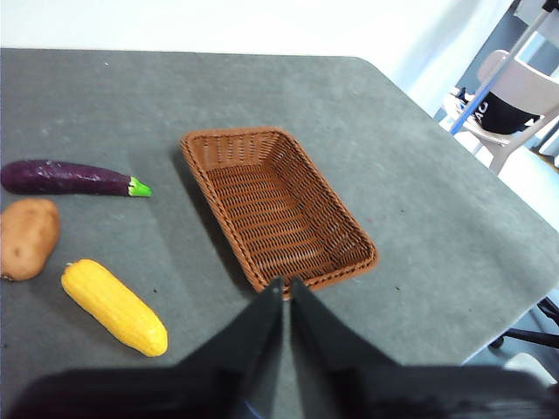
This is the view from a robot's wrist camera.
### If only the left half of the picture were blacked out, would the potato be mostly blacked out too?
yes

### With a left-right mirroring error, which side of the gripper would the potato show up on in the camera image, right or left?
right

